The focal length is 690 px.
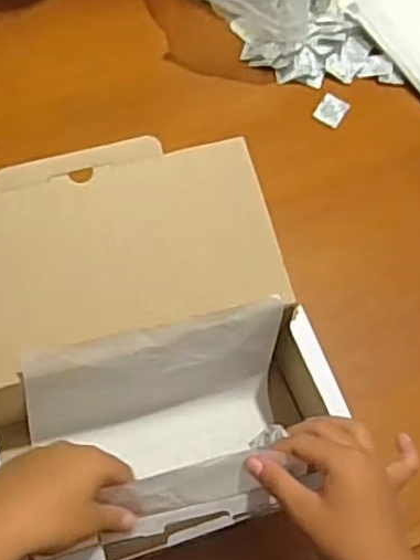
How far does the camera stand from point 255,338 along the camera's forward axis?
581 millimetres

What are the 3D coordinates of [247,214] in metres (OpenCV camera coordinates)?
(0.029, -0.051, 0.574)

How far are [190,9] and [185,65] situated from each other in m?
0.08

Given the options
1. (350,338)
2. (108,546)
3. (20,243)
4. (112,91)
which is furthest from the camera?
(112,91)

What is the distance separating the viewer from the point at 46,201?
54.3 cm

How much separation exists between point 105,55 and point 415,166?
1.153 feet

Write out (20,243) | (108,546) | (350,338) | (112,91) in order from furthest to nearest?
1. (112,91)
2. (350,338)
3. (20,243)
4. (108,546)

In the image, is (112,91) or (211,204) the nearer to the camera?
(211,204)

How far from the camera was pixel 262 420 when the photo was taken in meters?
0.61

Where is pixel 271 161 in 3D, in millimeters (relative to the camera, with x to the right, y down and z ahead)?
(62, -120, 746)

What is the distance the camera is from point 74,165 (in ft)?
1.80

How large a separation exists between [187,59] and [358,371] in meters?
0.39

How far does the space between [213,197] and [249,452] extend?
0.682ft

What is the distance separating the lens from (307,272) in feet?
2.27

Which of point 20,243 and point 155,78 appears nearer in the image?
point 20,243

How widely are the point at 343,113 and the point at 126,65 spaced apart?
24.0 cm

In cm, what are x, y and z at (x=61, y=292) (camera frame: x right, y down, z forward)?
(-11.6, 1.0, 53.4)

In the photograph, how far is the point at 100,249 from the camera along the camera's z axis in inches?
21.61

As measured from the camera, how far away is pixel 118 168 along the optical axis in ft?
1.83

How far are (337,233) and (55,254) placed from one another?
0.994ft

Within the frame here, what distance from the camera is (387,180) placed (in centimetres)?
74.2

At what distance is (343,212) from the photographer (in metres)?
0.72

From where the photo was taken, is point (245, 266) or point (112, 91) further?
point (112, 91)
